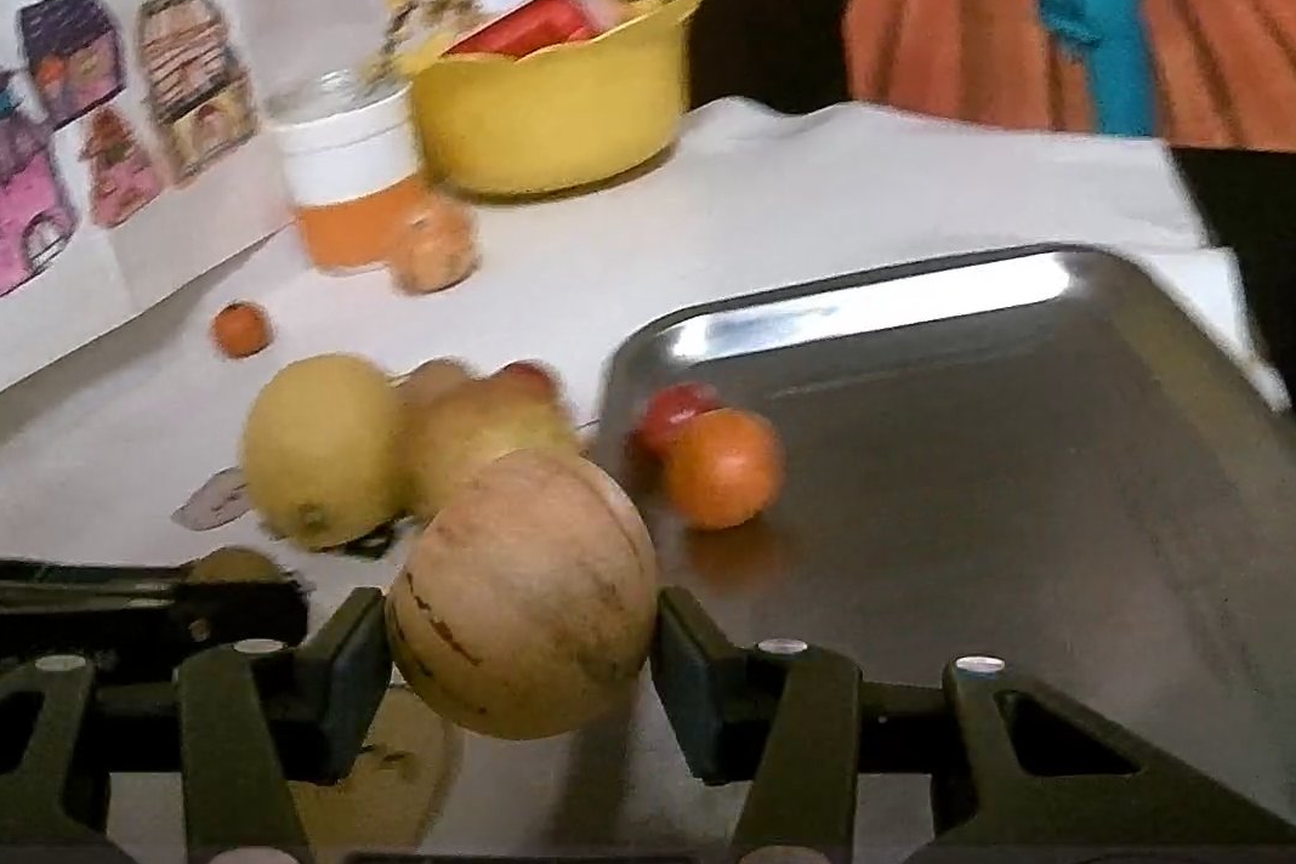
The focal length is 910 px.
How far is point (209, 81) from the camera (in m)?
0.452
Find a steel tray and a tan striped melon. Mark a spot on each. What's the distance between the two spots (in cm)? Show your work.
Steel tray: at (1056, 476), depth ≈ 22.1 cm
Tan striped melon: at (521, 591), depth ≈ 12.1 cm
Gap across the image ≈ 14.9 cm
Depth gap = 22.1 − 12.1 = 10.0 cm
Distance = √(gap across the image² + depth gap²) = √(14.9² + 10.0²) = 17.9 cm
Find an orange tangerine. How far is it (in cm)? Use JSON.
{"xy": [721, 466], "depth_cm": 23.3}
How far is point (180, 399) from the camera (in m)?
0.400
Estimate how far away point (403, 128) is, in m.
0.480
